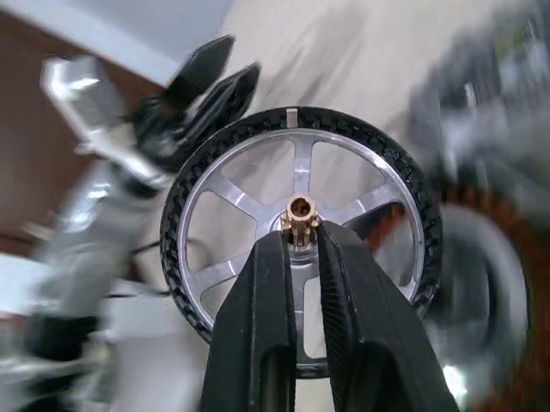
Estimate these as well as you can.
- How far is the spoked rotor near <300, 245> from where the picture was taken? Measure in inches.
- approx. 4.1 inches
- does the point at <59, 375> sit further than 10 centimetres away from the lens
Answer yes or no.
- yes
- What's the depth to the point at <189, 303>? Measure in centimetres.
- approx. 11.2 centimetres
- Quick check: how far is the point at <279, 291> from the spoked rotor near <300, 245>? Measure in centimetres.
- approx. 4.0 centimetres
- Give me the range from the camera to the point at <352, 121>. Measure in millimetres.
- approx. 116 millimetres
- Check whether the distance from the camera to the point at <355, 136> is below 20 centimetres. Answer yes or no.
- yes
